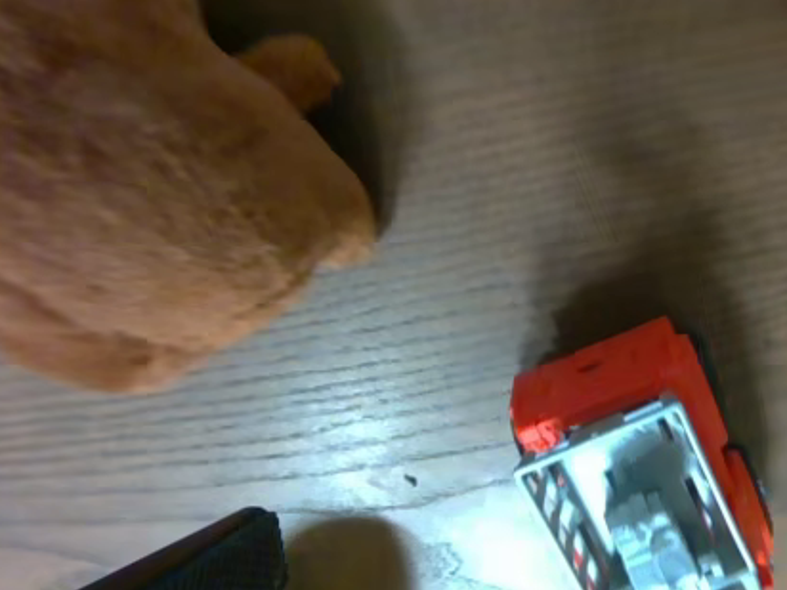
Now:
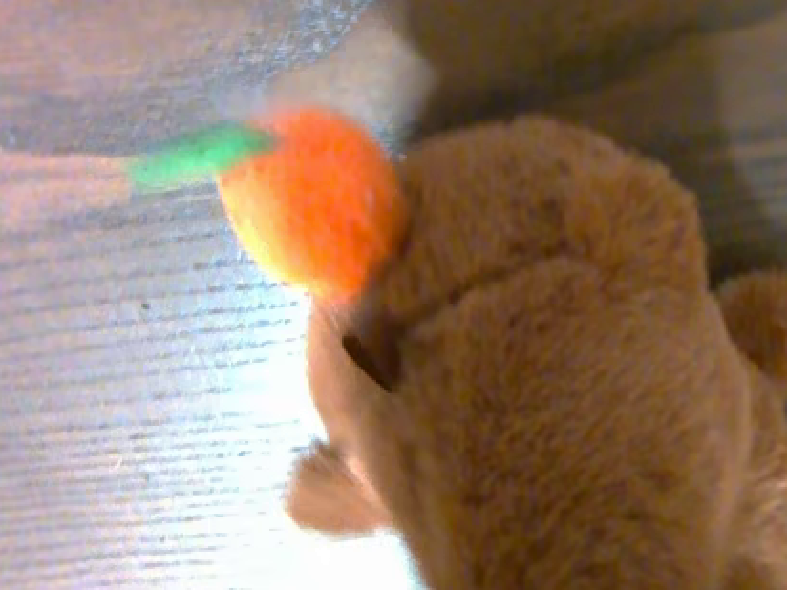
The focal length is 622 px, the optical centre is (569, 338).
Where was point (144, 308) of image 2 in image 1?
out of view
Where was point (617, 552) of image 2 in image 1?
moved
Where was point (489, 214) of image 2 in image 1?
out of view
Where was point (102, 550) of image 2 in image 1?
out of view
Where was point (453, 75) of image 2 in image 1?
out of view
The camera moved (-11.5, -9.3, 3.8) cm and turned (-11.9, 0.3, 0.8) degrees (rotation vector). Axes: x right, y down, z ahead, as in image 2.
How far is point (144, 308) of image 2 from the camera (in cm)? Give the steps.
Same point in image 1: out of view, so can't triangulate
Depth by eye ≈ 12.7 cm
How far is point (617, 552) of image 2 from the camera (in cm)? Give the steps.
Same point in image 1: it moved, so can't triangulate
Depth by eye ≈ 6.6 cm
